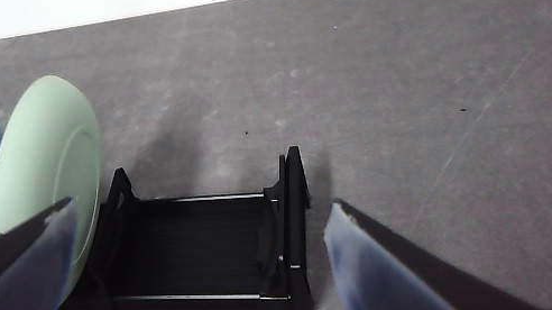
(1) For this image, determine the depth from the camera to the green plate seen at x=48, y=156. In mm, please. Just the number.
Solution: 343
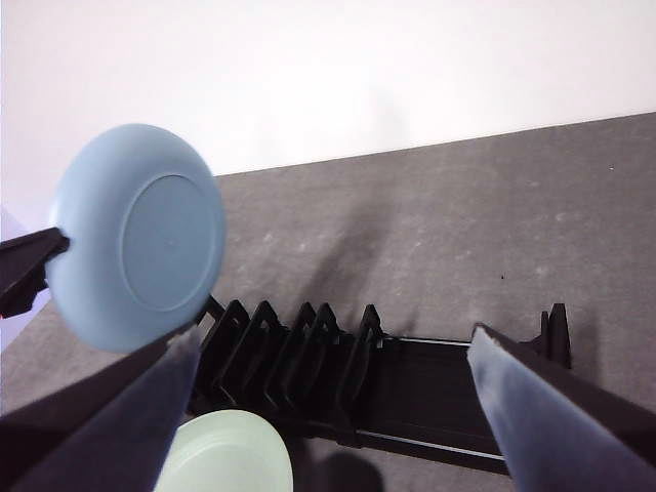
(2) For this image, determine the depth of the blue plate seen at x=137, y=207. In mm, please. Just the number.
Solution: 354
